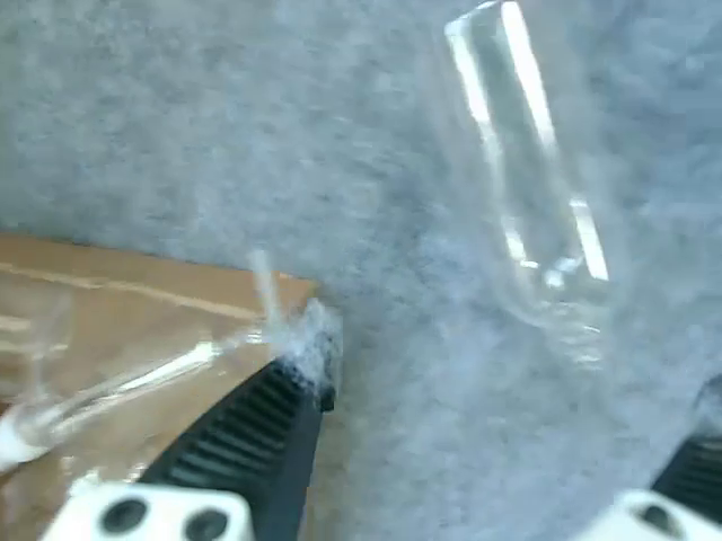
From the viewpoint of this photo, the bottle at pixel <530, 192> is 17.1 cm away.
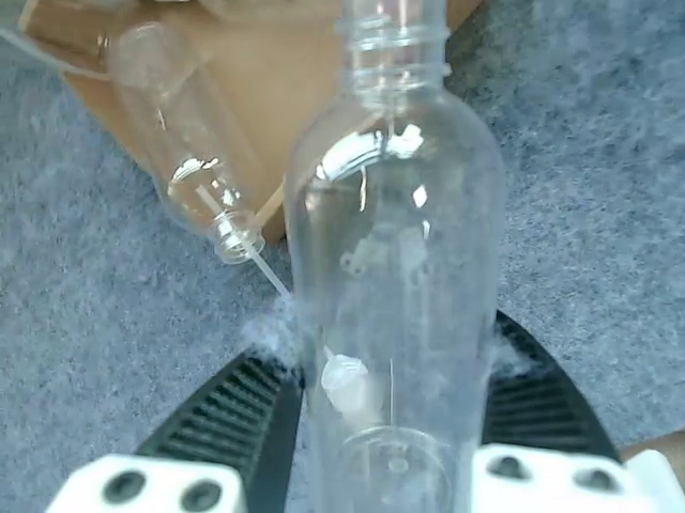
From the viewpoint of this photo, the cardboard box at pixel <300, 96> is 21.7 cm away.
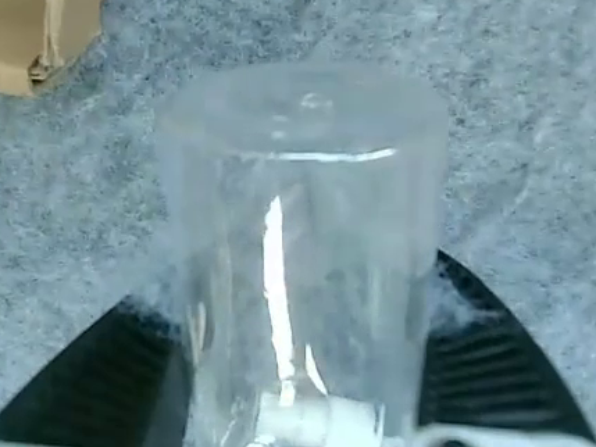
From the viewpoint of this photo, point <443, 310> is 10.9 cm away.
